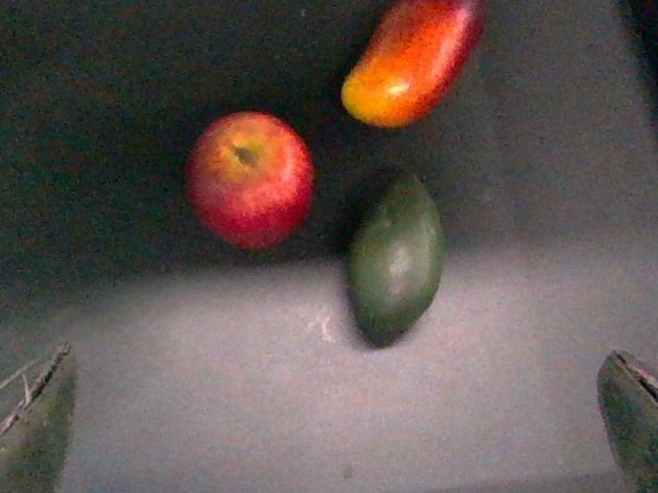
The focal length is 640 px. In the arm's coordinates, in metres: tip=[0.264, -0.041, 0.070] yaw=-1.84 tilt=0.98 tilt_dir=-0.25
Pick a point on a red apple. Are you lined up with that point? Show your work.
Red apple: at (250, 166)
Spot straight below the gripper: (300, 491)
Gap right in the image: about -0.031 m
Gap up in the image: about 0.165 m
Image right, in the arm's axes = (cos(yaw), sin(yaw)) = (cos(-1.84), sin(-1.84)) = (-0.266, -0.964)
Image up, in the arm's axes = (-sin(yaw), cos(yaw)) = (0.964, -0.266)
Move = gap right * image right + gap up * image up = -0.031 * (-0.266, -0.964) + 0.165 * (0.964, -0.266) = (0.167, -0.014) m
Goal = tip + move = (0.264, -0.041) + (0.167, -0.014) = (0.431, -0.055) m
Length of the move = sqrt(0.167^2 + (-0.014)^2) = 0.168 m
Lined up (within 0.02 m)? 0.168 >= 0.02, so no
